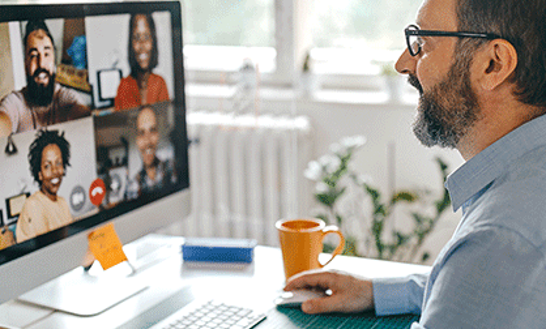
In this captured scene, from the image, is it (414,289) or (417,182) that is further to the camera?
(417,182)

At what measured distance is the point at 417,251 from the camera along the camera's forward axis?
112 inches

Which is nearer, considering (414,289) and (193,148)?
(414,289)

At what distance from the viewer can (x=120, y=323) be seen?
1.25m

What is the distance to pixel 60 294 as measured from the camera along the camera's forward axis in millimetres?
1379

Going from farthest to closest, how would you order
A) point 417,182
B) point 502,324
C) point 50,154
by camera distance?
point 417,182 > point 50,154 > point 502,324

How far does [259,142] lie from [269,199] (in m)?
0.24

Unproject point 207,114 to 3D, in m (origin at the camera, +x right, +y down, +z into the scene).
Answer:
(-0.28, -0.22, 3.20)

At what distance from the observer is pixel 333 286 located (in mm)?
1288

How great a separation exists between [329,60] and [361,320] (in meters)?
2.09

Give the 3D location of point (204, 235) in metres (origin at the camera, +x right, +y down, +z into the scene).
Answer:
(-0.30, 0.31, 3.20)

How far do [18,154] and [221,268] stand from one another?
51 cm

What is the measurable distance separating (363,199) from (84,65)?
6.10 feet

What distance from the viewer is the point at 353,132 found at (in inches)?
118

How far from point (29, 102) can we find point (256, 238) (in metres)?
2.00

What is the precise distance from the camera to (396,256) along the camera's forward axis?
2.83 m

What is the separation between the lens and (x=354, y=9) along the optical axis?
10.1 feet

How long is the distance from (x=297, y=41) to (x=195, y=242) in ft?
5.62

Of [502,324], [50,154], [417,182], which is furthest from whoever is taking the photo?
[417,182]

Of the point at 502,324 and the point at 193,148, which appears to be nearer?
the point at 502,324

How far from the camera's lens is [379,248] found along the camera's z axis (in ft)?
8.54

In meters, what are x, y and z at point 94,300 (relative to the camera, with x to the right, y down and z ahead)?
(-0.33, 0.25, 1.35)

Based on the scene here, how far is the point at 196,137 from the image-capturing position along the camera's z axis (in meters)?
3.12
